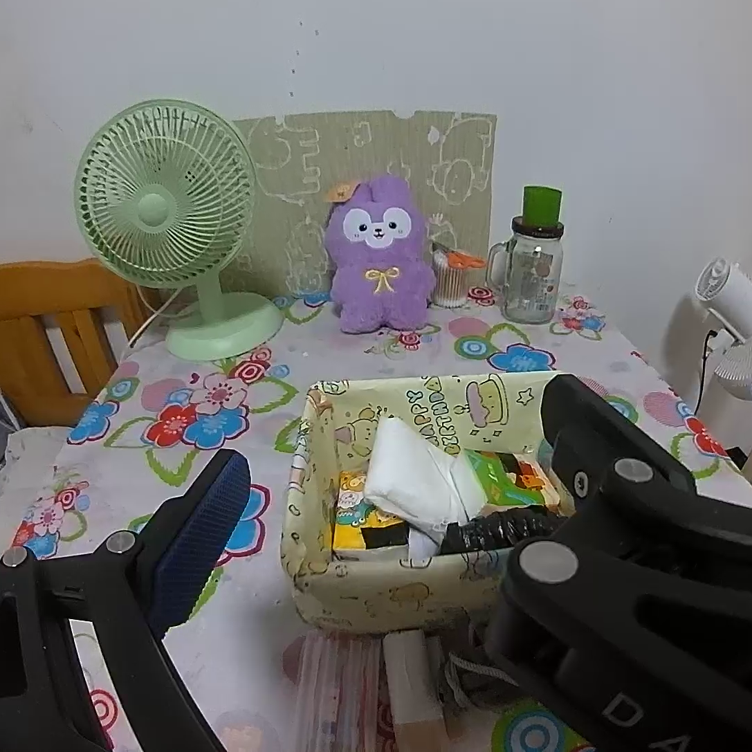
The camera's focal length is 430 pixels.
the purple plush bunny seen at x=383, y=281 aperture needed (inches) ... 4.7
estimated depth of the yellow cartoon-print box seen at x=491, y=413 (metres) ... 0.319
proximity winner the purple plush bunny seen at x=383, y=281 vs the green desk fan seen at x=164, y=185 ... green desk fan
